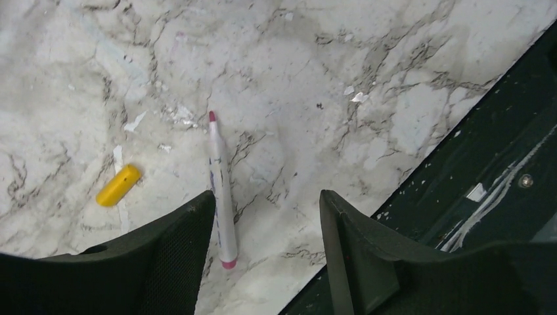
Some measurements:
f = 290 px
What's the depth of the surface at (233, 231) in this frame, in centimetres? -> Roughly 20.7 centimetres from the viewpoint.
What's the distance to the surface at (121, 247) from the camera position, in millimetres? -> 74 millimetres, roughly.
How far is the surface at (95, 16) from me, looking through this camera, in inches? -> Approximately 7.1 inches.
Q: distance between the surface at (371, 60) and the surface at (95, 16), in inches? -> Around 7.5 inches, point to point.
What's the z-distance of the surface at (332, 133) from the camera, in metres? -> Roughly 0.213 metres.
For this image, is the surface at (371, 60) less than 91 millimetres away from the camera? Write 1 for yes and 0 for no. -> 0
